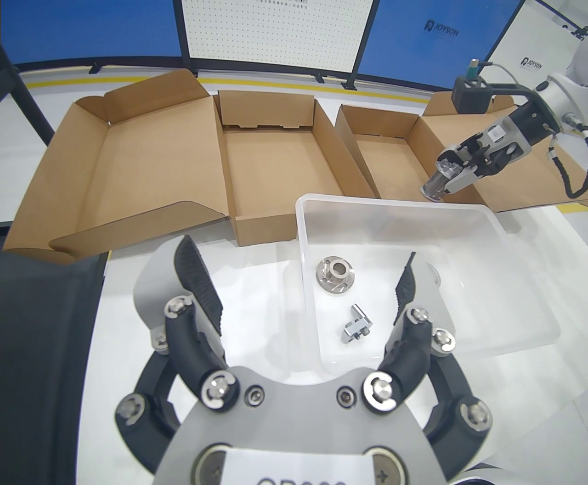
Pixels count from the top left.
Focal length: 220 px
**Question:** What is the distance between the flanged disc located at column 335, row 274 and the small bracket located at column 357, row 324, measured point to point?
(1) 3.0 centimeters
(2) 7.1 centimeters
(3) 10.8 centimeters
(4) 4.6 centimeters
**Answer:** 2

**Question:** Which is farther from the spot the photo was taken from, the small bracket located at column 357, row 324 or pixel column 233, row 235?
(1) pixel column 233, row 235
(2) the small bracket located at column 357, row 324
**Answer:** 1

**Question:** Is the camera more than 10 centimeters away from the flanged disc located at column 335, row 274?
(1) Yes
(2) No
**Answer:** 1

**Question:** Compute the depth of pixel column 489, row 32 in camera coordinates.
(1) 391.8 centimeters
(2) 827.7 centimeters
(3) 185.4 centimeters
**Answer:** 3

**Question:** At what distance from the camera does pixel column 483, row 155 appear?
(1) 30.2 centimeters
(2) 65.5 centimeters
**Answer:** 1

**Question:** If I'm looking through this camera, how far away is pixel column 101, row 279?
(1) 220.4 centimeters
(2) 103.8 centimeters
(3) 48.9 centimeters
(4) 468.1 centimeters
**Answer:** 3

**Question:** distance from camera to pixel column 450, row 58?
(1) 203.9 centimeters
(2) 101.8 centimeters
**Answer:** 1

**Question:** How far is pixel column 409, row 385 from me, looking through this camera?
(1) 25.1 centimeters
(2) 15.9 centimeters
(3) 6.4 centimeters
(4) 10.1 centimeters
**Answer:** 3

